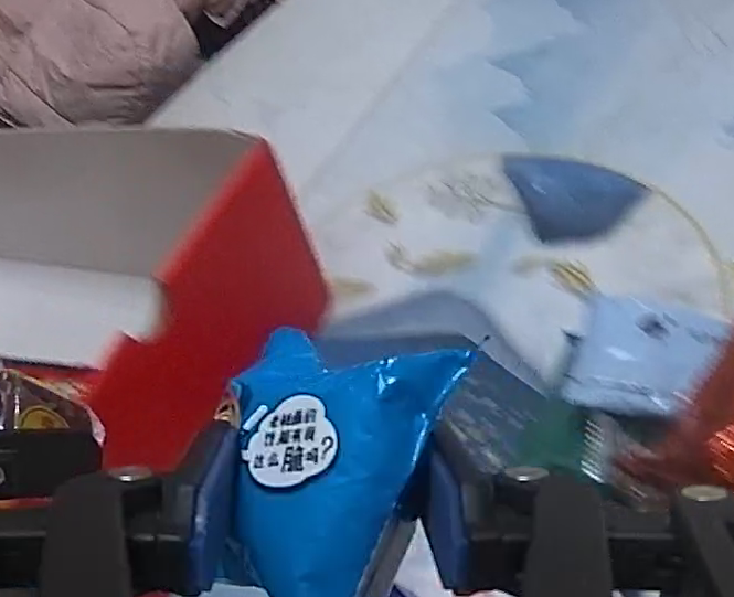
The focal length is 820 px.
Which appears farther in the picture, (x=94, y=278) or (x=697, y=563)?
(x=94, y=278)

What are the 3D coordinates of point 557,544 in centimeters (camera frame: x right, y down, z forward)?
(2.0, 2.6, 8.3)

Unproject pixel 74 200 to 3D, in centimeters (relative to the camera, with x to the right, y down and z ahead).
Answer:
(-17.2, -5.7, 46.1)

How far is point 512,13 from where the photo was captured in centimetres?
60.9

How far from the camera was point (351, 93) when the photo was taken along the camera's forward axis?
1.909ft

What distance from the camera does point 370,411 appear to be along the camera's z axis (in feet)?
0.42

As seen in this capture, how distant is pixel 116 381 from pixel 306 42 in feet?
1.46

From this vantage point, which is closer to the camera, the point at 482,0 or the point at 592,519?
the point at 592,519

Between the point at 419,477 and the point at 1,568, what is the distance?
0.06 m

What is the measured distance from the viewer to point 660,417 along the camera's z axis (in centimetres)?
31.1

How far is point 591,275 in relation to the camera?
1.321 feet

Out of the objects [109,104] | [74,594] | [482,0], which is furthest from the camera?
[109,104]

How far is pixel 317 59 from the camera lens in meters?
0.63

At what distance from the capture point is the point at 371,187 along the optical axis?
49.9 cm

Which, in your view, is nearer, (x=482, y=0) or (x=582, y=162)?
(x=582, y=162)

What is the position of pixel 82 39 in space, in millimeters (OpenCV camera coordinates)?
(-385, -349, 1027)

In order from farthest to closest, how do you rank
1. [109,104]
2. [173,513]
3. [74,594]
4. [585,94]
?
[109,104] → [585,94] → [173,513] → [74,594]

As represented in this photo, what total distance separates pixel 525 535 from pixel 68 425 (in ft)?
0.52

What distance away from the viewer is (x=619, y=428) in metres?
0.30

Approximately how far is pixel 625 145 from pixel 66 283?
35.8cm

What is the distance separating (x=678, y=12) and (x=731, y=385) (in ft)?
1.26

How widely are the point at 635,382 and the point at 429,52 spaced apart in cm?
35.8

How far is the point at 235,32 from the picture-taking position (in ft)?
3.98
